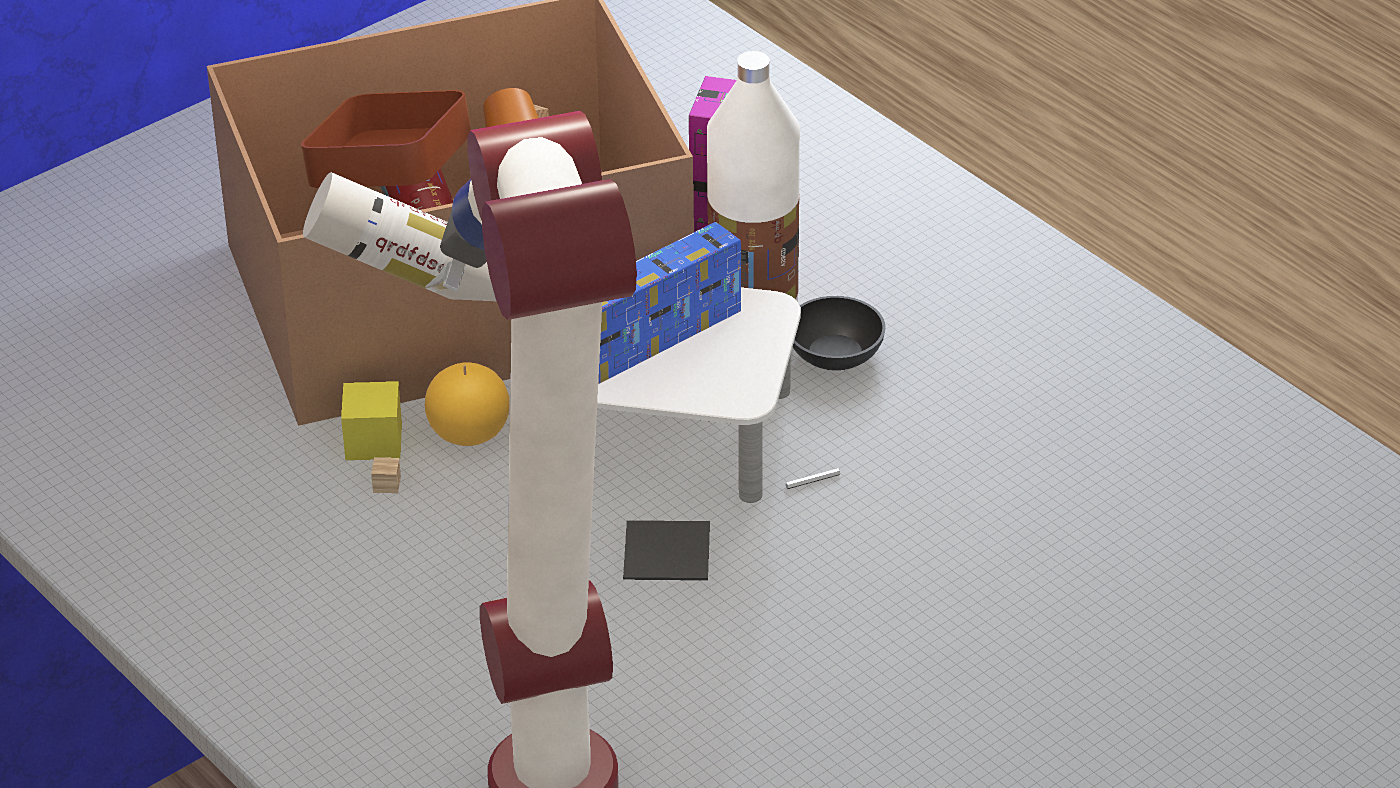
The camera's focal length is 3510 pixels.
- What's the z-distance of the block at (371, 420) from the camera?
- ~10.8 feet.
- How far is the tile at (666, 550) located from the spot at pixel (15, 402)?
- ~2.2 feet.
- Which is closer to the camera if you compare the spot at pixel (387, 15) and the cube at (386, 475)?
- The cube at (386, 475).
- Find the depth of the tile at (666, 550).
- ~10.5 feet.
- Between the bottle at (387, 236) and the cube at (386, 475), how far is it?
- ~1.2 feet.
